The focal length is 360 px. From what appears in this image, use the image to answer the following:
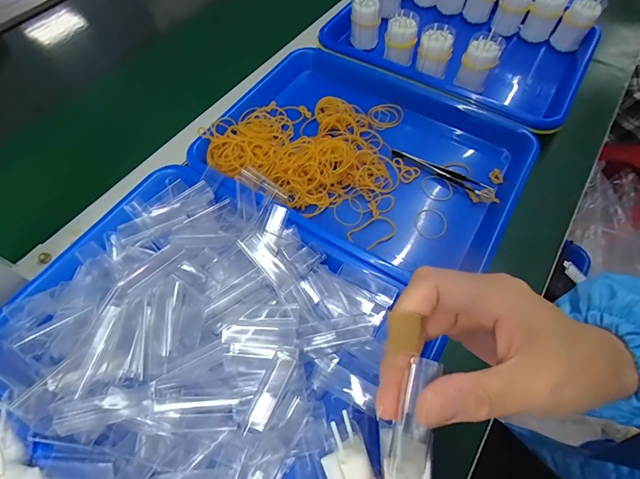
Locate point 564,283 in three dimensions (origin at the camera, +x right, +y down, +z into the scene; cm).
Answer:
(38.4, 7.0, 56.7)

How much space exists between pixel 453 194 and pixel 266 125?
231 mm

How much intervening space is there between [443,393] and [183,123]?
1.07 meters

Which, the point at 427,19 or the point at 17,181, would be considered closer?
the point at 427,19

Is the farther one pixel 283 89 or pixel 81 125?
pixel 81 125

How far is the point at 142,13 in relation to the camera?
2.15 m

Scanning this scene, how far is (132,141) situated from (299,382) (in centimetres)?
105.3

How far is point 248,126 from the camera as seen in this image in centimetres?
42.6

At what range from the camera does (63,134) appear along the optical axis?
100.4 centimetres

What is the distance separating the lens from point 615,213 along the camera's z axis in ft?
2.69

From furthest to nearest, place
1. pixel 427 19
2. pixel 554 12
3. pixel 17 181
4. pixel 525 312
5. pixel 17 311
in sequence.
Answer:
pixel 17 181
pixel 427 19
pixel 554 12
pixel 17 311
pixel 525 312

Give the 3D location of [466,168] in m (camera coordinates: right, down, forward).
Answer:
(0.169, -0.082, 0.415)

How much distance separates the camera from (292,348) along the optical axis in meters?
0.29

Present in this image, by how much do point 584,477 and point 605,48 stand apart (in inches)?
21.93

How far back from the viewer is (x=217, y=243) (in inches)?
11.96

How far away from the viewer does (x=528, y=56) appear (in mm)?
538

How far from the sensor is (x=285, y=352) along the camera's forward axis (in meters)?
0.28

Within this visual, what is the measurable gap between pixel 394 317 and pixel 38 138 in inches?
46.10

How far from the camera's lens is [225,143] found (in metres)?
0.40

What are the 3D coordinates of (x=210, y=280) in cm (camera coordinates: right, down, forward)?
(-9.0, 3.4, 29.4)

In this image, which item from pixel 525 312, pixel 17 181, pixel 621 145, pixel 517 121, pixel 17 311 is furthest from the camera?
pixel 17 181

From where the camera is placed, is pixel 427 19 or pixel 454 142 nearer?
pixel 454 142

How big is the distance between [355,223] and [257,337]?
0.518 ft
